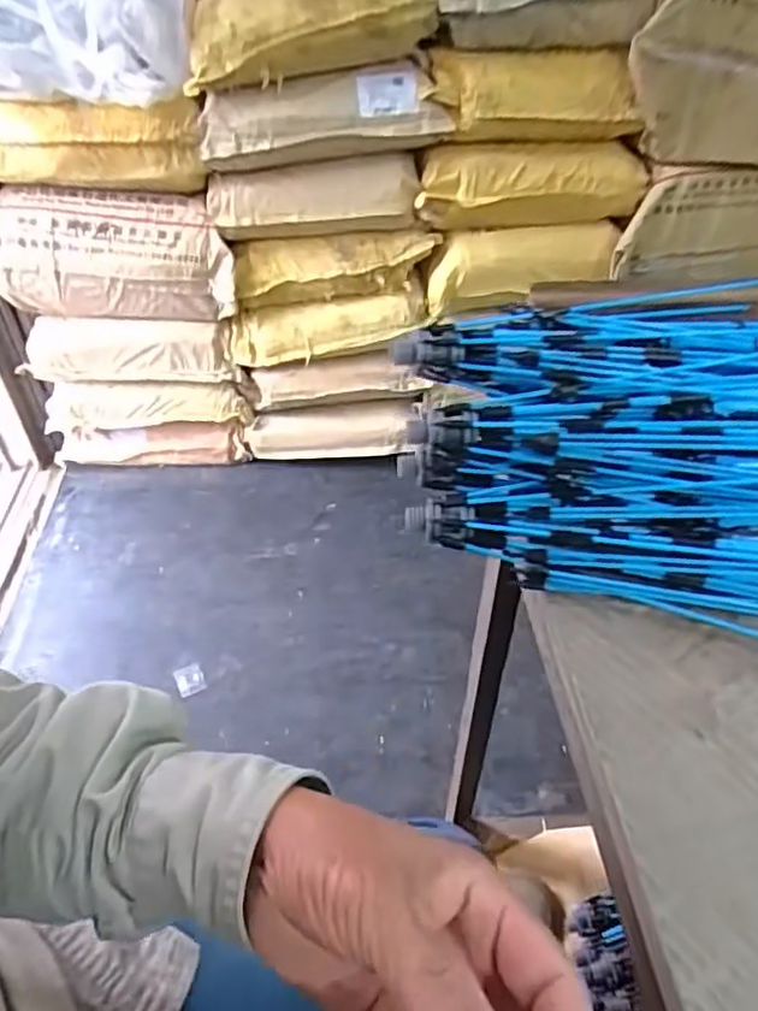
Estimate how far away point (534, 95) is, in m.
1.20
